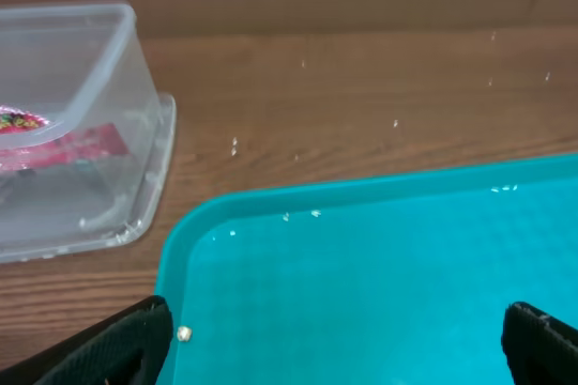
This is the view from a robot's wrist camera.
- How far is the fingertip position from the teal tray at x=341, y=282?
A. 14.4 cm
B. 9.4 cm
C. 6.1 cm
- A. 14.4 cm
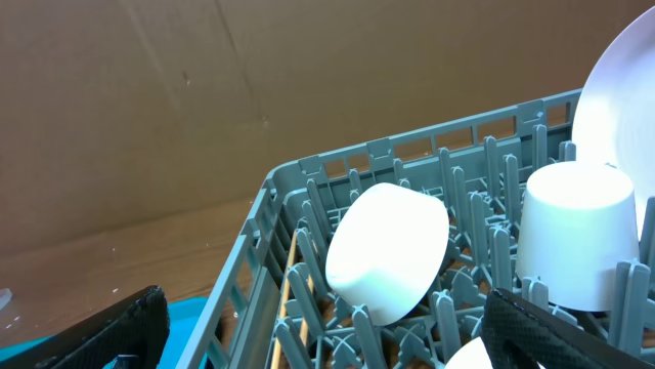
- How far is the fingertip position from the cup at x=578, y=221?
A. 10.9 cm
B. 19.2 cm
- B. 19.2 cm
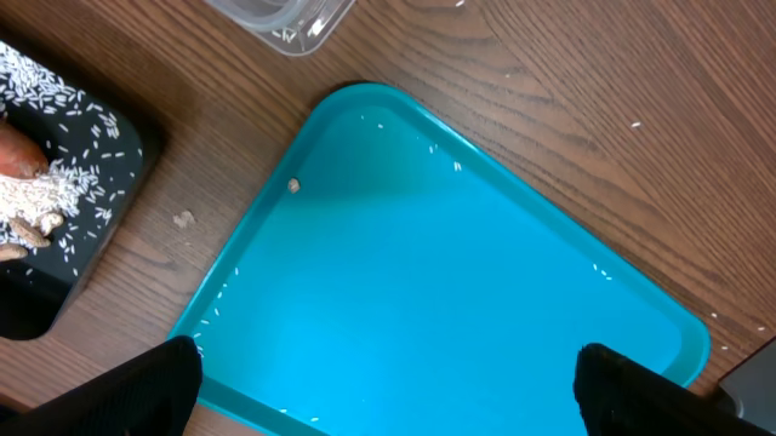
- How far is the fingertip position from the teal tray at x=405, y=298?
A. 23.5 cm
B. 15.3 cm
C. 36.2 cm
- A. 23.5 cm
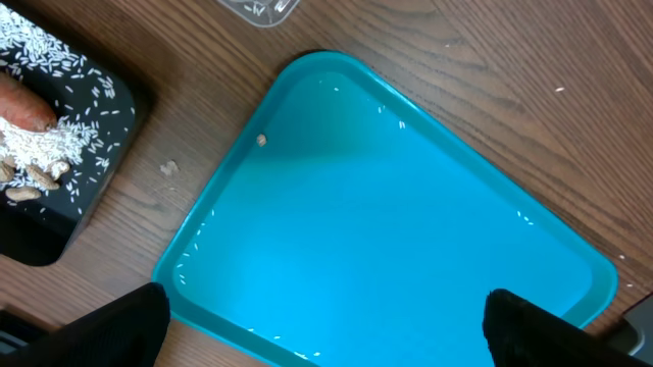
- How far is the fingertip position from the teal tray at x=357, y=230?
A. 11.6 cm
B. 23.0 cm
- B. 23.0 cm
